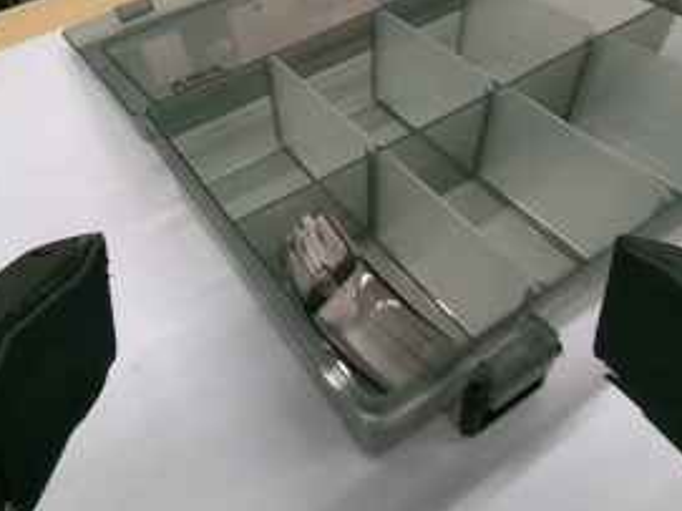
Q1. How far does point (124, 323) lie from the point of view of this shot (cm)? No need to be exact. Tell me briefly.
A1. The camera is separated from point (124, 323) by 18 cm.

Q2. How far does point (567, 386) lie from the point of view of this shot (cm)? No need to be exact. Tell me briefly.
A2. The camera is separated from point (567, 386) by 16 cm.

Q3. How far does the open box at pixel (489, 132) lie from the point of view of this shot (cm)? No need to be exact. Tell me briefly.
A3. The camera is separated from the open box at pixel (489, 132) by 19 cm.

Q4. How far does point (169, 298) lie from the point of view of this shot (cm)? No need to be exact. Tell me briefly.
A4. The camera is separated from point (169, 298) by 18 cm.

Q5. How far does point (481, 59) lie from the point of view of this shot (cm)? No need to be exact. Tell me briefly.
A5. The camera is separated from point (481, 59) by 24 cm.

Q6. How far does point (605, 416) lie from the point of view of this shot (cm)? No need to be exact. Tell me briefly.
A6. The camera is separated from point (605, 416) by 15 cm.

